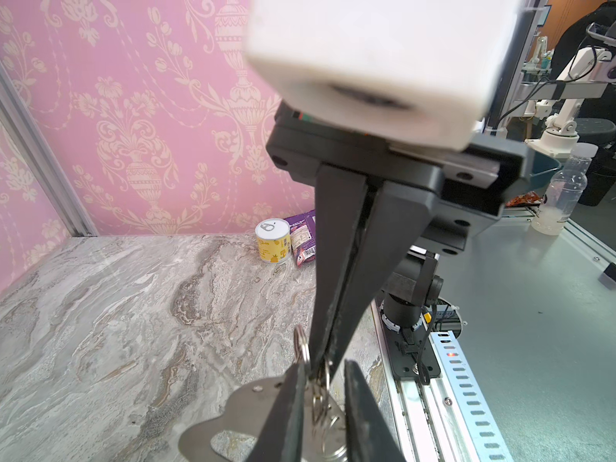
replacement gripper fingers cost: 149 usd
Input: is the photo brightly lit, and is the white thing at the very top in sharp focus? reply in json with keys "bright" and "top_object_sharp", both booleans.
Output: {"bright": true, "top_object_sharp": false}
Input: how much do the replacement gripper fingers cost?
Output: they cost 149 usd.
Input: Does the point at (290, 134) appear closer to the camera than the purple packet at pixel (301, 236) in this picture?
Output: yes
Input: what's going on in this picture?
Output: a black robot gripper reaches over a marble-patterned surface with pink patterned wallpaper behind it, and a second robot arm stands off to the right.
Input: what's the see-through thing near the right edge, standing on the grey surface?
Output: it's a clear plastic bottle.
